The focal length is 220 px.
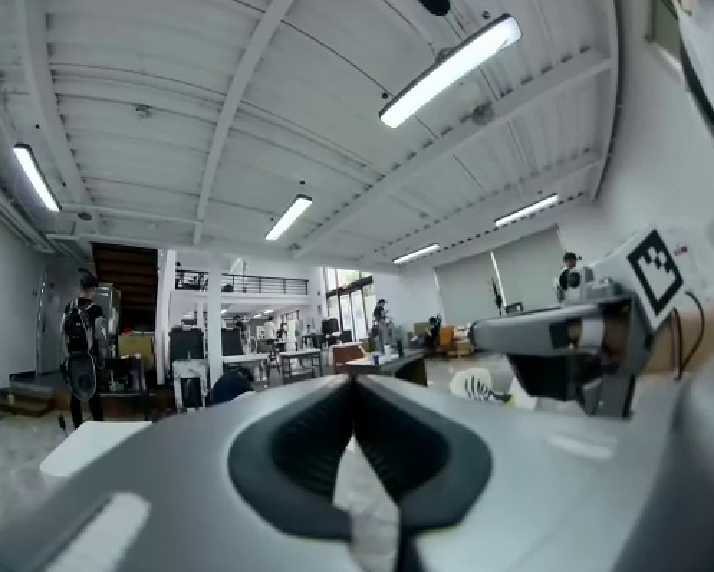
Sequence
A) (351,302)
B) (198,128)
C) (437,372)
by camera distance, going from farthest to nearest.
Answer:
(351,302) > (437,372) > (198,128)

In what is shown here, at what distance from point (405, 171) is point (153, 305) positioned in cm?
505.2

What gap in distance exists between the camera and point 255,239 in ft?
12.216

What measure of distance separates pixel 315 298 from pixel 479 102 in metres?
5.008

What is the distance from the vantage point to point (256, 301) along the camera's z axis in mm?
5005

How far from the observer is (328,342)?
16.695ft

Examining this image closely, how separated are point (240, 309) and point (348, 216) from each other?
387.9 cm

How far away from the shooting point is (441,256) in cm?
528.2

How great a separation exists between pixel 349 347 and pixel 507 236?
4362 mm

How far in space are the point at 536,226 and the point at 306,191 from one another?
15.800ft

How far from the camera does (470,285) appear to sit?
5.125 meters

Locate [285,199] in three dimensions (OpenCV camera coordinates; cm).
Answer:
(-96.6, -116.4, 268.4)

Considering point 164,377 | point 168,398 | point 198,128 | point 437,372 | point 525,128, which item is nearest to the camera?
point 198,128

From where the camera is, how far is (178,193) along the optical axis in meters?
2.073

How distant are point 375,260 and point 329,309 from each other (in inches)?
67.21

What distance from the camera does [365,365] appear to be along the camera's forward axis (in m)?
2.014

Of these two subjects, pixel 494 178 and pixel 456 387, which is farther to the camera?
pixel 494 178

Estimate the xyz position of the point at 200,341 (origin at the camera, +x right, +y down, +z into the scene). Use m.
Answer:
(-2.576, 0.966, 3.098)

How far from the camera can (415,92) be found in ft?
3.766

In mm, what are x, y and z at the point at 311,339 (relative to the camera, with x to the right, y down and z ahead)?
(-1066, 1273, 4980)

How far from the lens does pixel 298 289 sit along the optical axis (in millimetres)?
5565

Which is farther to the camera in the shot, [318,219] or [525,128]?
[318,219]

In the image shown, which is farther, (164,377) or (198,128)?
(164,377)
